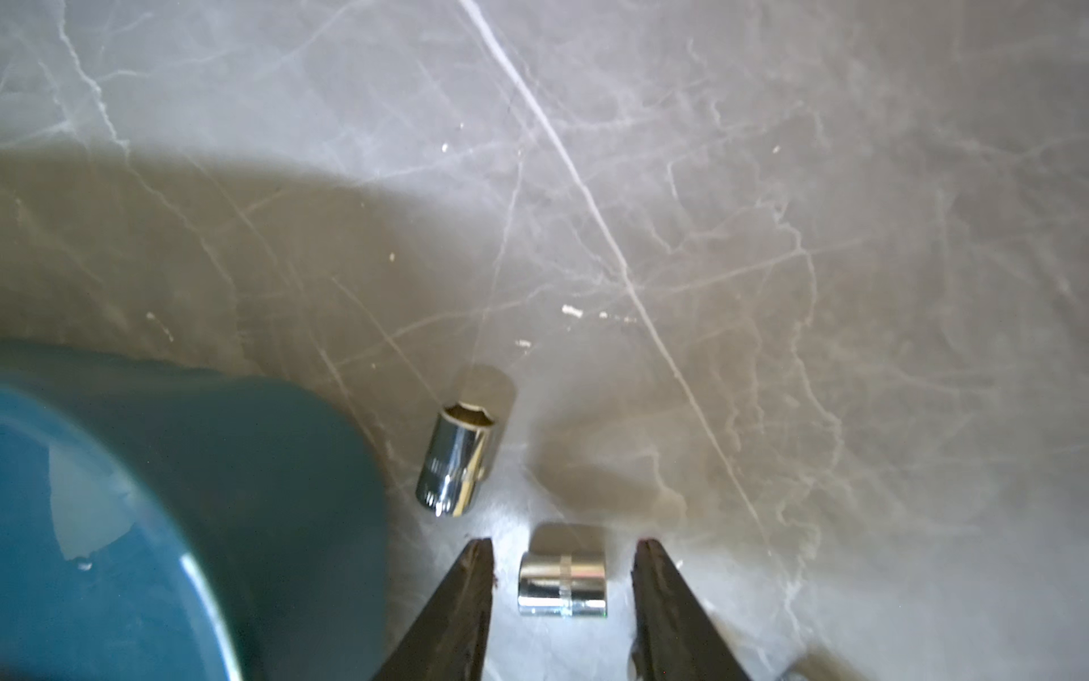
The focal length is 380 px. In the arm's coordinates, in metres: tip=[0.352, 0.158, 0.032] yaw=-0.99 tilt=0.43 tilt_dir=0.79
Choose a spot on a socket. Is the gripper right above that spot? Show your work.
Socket: at (563, 584)
Going straight down, the gripper lands at: (560, 509)
Error right in the picture ≈ 0.002 m
Error up in the picture ≈ -0.018 m
Picture right, in the arm's axes = (cos(yaw), sin(yaw)) = (cos(-0.99), sin(-0.99)) = (0.549, -0.836)
Picture up, in the arm's axes = (-sin(yaw), cos(yaw)) = (0.836, 0.549)
Move = error right * picture right + error up * picture up = 0.002 * (0.549, -0.836) + (-0.018) * (0.836, 0.549) = (-0.014, -0.012) m
Target = tip + move = (0.352, 0.158) + (-0.014, -0.012) = (0.338, 0.146) m
Length of the move = sqrt((-0.014)^2 + (-0.012)^2) = 0.018 m
Lined up (within 0.02 m)? 0.018 < 0.02, so yes
